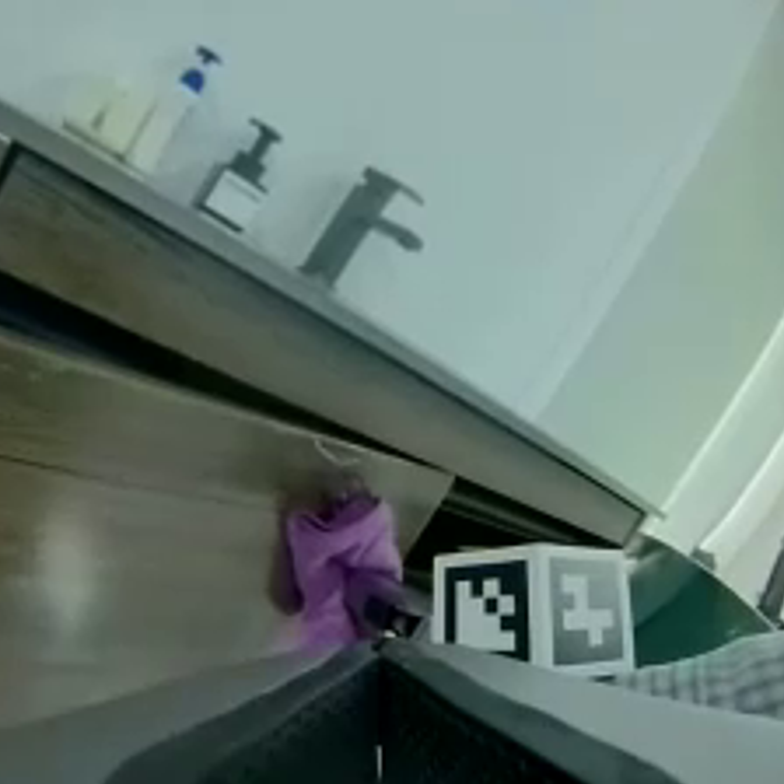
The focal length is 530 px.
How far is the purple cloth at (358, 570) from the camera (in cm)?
39.8
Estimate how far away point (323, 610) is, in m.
0.385
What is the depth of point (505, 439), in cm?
41.6
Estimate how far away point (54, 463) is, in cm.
25.7
